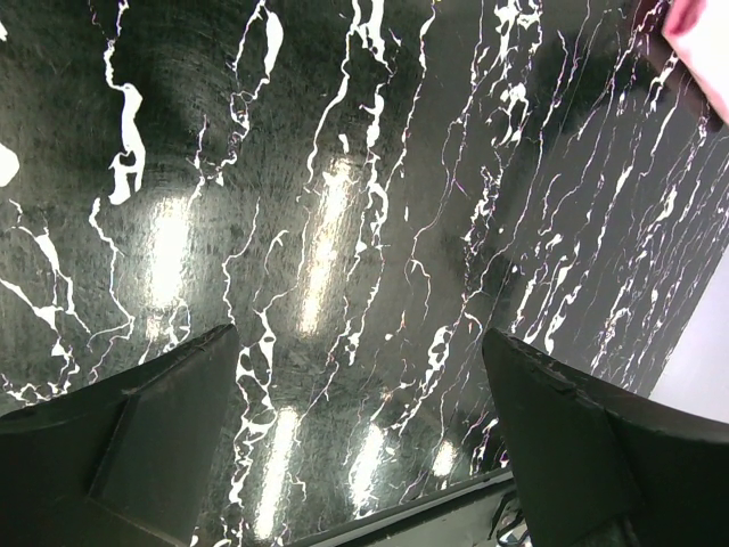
Prompt: At what distance from the camera does the point at (643, 101) appear? Measure in m. Answer in JSON.
Response: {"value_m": 0.398}

Prompt: What's the range from the camera to the point at (474, 149)? Measure in m. Answer in JSON.
Response: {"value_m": 0.309}

Prompt: depth from camera for the point at (570, 473)
Measure in m. Answer in JSON.
Response: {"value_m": 0.087}

Prompt: Let me know the depth of the point at (573, 38). Measure in m. Answer in JSON.
Response: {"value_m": 0.319}

